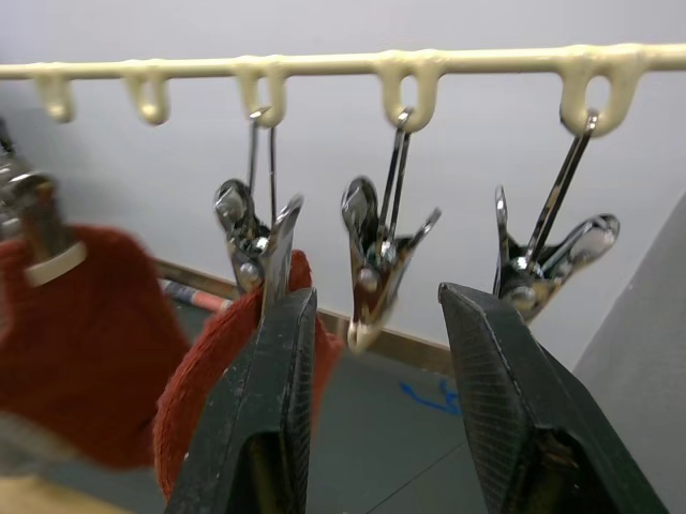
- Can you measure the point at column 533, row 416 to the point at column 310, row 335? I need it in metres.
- Roughly 0.041 m.
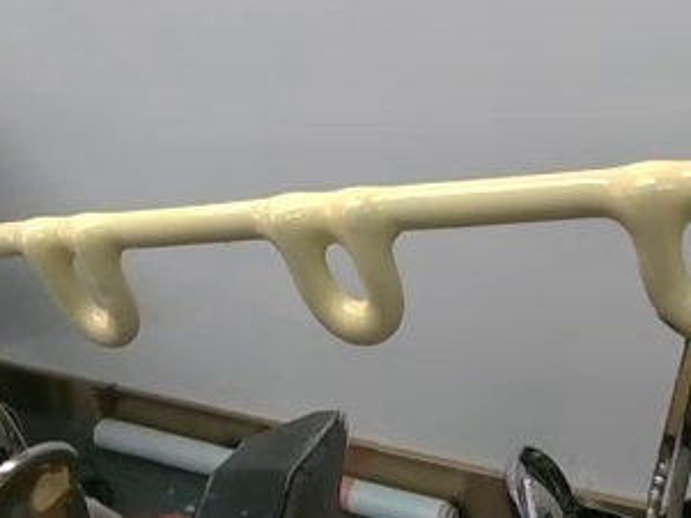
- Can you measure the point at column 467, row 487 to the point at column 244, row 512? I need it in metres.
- Roughly 1.070 m.
